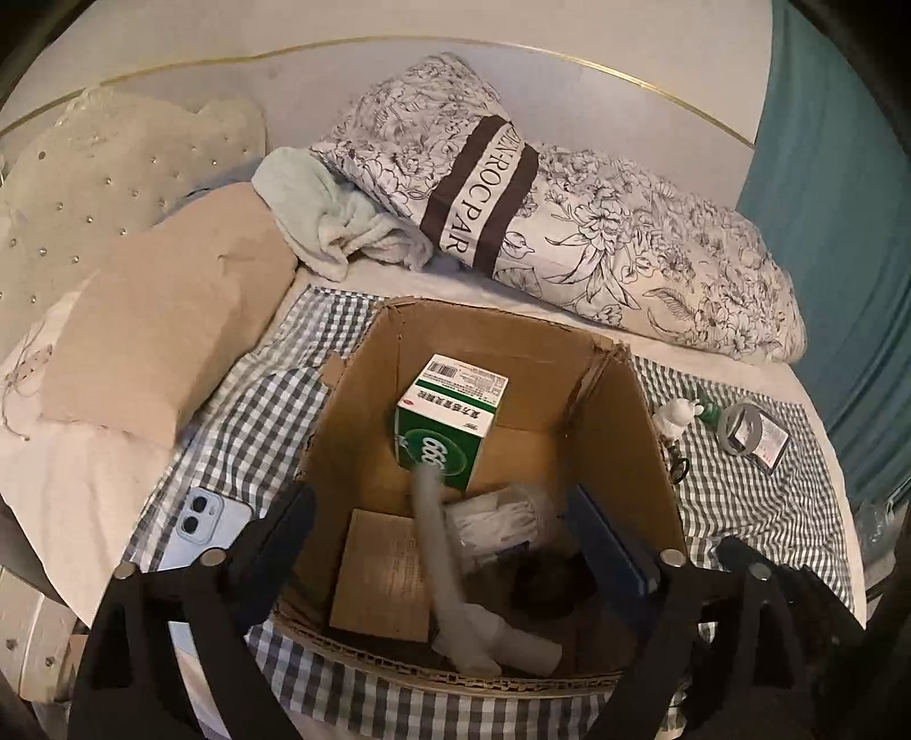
| estimated width of the cardboard box @ (447, 412) | 75 mm |
| the cardboard box @ (447, 412) z distance from camera | 283 mm |
| the phone @ (210, 520) depth estimate | 265 mm |
